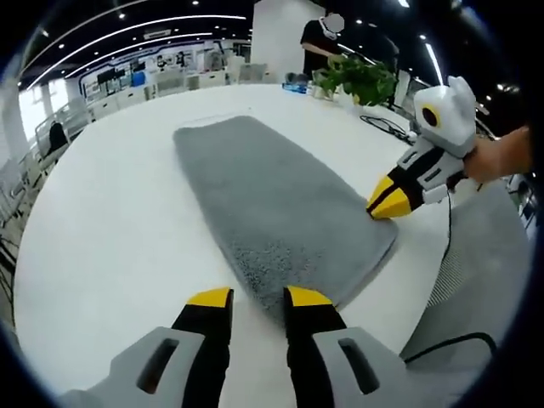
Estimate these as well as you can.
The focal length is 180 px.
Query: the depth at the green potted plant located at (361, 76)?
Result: 54.0 cm
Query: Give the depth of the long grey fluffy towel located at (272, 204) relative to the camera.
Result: 19.3 cm
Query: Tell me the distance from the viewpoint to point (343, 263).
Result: 14.9 cm
